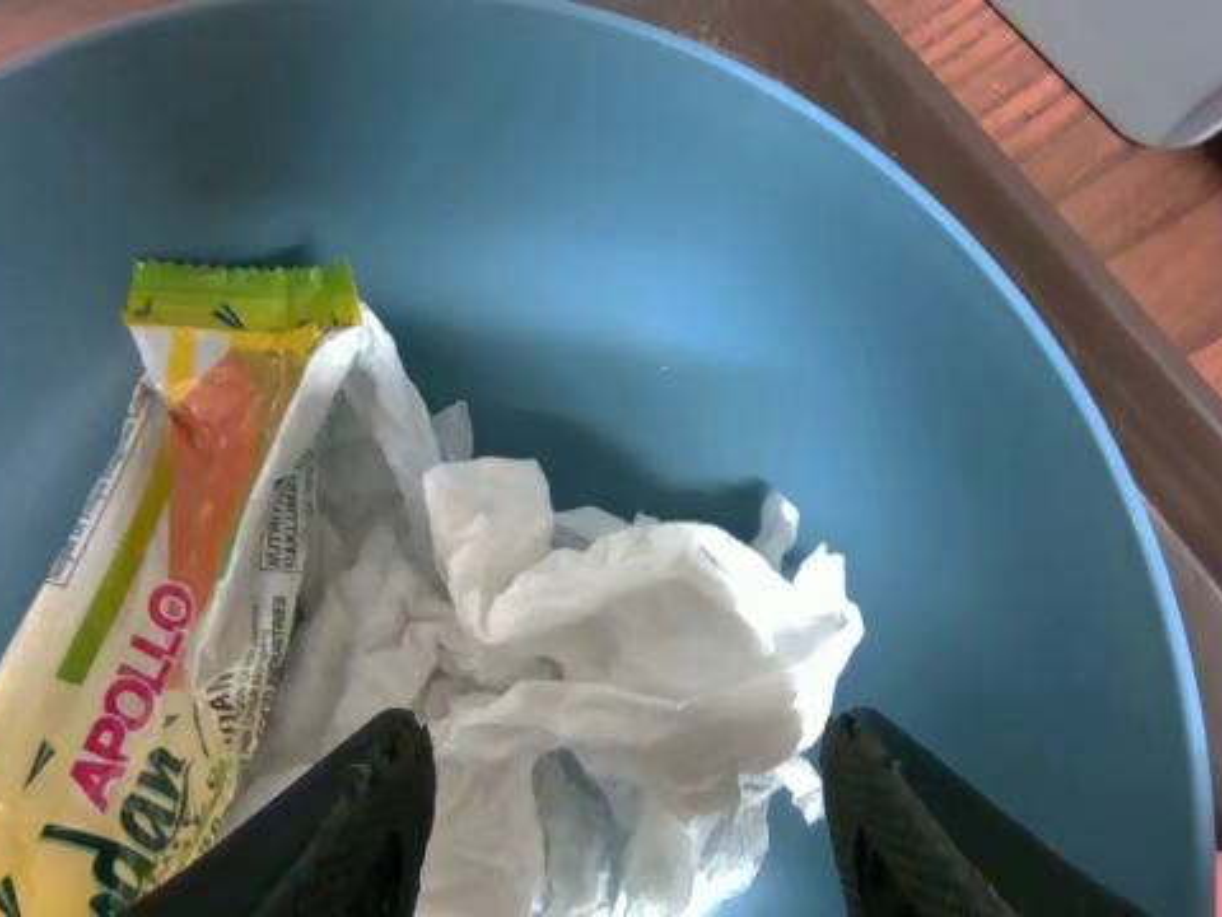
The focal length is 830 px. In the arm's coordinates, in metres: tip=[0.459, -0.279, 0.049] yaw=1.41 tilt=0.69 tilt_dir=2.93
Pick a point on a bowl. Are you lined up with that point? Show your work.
Bowl: at (721, 322)
Spot straight below the gripper: (609, 740)
Offset right in the image ≈ 0.017 m
Offset up in the image ≈ 0.063 m
Image right, in the arm's axes = (cos(yaw), sin(yaw)) = (cos(1.41), sin(1.41)) = (0.160, 0.987)
Image up, in the arm's axes = (-sin(yaw), cos(yaw)) = (-0.987, 0.160)
Move = offset right × image right + offset up × image up = 0.017 × (0.160, 0.987) + 0.063 × (-0.987, 0.160) = (-0.059, 0.027) m
New position = tip + move = (0.459, -0.279) + (-0.059, 0.027) = (0.400, -0.252) m
Length of the move = √((-0.059)² + 0.027²) = 0.065 m
Lined up (within 0.02 m)? 0.065 ≥ 0.02, so no
